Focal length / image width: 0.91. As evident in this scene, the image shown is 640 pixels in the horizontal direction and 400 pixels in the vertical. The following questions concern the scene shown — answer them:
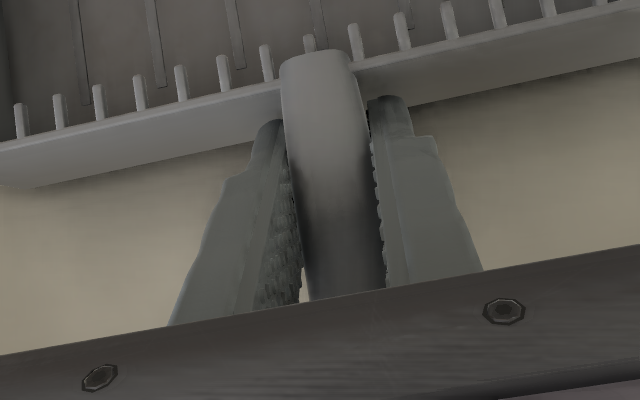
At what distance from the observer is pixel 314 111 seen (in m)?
0.151

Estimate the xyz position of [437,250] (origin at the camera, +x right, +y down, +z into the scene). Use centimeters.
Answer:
(2.0, 0.9, 9.9)

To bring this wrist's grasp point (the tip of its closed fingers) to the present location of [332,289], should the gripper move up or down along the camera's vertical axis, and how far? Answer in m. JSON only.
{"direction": "down", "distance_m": 0.040}

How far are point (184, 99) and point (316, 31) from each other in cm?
6.3

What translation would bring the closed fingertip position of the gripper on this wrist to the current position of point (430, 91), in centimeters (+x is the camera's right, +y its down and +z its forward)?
(3.0, -1.7, 0.2)

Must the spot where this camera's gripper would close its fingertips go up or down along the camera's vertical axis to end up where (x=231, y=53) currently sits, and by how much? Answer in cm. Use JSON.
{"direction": "up", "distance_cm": 3.5}

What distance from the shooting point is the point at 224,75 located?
16.2cm

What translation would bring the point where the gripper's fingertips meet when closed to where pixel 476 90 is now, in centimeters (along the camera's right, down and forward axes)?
(4.7, -1.9, 1.0)

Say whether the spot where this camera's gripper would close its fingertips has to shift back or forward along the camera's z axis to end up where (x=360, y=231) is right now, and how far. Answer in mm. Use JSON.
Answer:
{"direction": "back", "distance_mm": 41}

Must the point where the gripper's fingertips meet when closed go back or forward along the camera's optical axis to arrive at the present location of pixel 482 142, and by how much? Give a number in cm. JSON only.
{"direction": "forward", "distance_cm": 2.1}

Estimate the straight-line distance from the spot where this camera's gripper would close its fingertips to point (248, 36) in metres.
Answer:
0.057

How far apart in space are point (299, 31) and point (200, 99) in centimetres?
6.1

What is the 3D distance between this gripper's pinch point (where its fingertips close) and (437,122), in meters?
0.044

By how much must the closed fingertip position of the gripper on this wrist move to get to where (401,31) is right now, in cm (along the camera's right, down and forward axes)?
(1.6, -2.7, -3.0)

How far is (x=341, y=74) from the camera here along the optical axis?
0.153 meters

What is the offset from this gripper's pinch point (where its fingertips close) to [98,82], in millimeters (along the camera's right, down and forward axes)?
(-88, -26, 32)

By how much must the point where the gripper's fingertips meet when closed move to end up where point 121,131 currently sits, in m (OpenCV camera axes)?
(-0.063, -0.002, -0.014)

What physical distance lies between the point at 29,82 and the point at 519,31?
0.578 feet

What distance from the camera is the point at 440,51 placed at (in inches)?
6.02

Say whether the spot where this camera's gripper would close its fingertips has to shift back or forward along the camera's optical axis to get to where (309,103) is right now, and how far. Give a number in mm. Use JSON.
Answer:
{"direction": "back", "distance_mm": 33}
